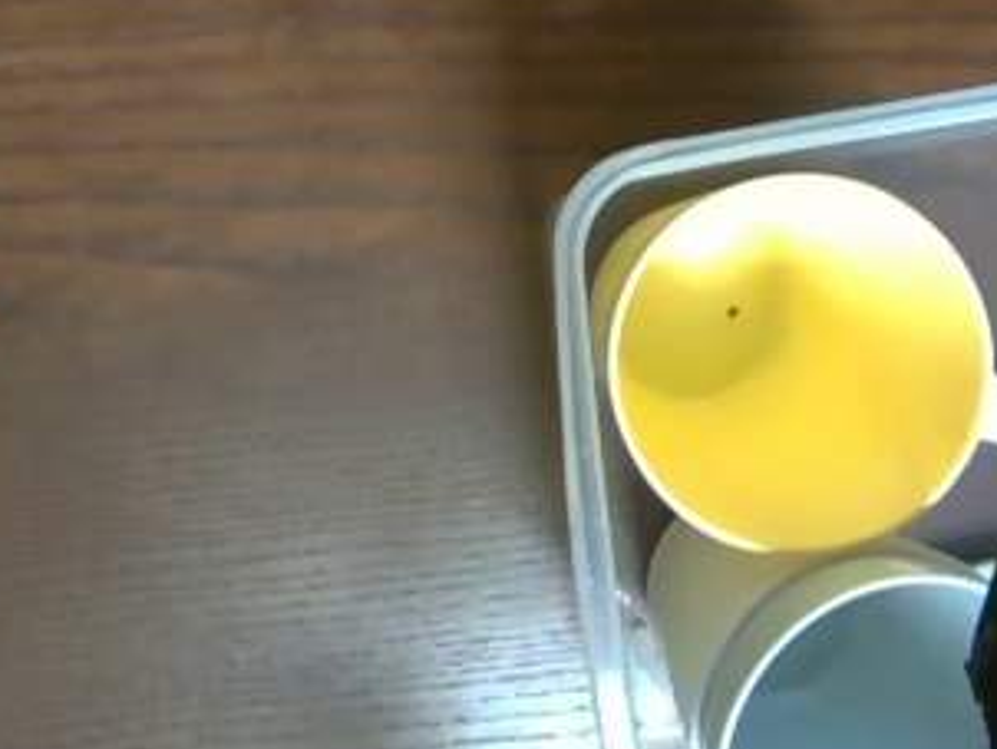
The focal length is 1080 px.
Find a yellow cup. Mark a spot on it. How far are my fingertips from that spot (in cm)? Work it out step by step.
Where the fingertips would meet: at (431, 615), depth ≈ 9.5 cm
Yellow cup: at (790, 331), depth ≈ 27.2 cm
Forward = object depth − fingertip depth = 27.2 − 9.5 = 17.7 cm
Right of the fingertips ≈ 8.9 cm
Down from the fingertips ≈ -0.9 cm
Straight-line distance = √(forward² + right² + down²) = √(17.7² + 8.9² + (-0.9)²) = 19.8 cm
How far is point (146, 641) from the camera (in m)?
0.300
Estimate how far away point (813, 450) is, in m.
0.238
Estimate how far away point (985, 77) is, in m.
0.299
